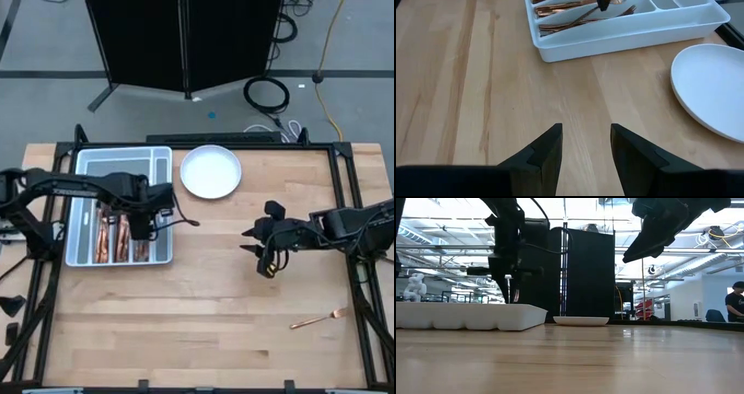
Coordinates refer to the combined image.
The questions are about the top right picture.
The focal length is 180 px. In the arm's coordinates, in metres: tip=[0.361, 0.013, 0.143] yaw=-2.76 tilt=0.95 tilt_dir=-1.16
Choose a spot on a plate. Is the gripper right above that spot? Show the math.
Plate: at (711, 86)
Going straight down, the gripper lands at: (583, 174)
Gap right in the picture ≈ 0.228 m
Gap up in the picture ≈ 0.140 m
Picture right, in the arm's axes = (cos(yaw), sin(yaw)) = (cos(-2.76), sin(-2.76)) = (-0.928, -0.372)
Picture up, in the arm's axes = (-sin(yaw), cos(yaw)) = (0.372, -0.928)
Move = gap right × picture right + gap up × picture up = 0.228 × (-0.928, -0.372) + 0.140 × (0.372, -0.928) = (-0.160, -0.215) m
New position = tip + move = (0.361, 0.013) + (-0.160, -0.215) = (0.201, -0.202) m
Length of the move = √((-0.160)² + (-0.215)²) = 0.268 m
Lined up (within 0.02 m)? 0.268 ≥ 0.02, so no
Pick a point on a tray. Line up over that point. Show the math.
Tray: at (624, 27)
Going straight down, the gripper lands at: (583, 174)
Gap right in the picture ≈ 0.095 m
Gap up in the picture ≈ 0.273 m
Picture right, in the arm's axes = (cos(yaw), sin(yaw)) = (cos(-2.76), sin(-2.76)) = (-0.928, -0.372)
Picture up, in the arm's axes = (-sin(yaw), cos(yaw)) = (0.372, -0.928)
Move = gap right × picture right + gap up × picture up = 0.095 × (-0.928, -0.372) + 0.273 × (0.372, -0.928) = (0.013, -0.289) m
New position = tip + move = (0.361, 0.013) + (0.013, -0.289) = (0.374, -0.276) m
Length of the move = √(0.013² + (-0.289)²) = 0.289 m
Lined up already (within 0.02 m)? 0.289 ≥ 0.02, so no
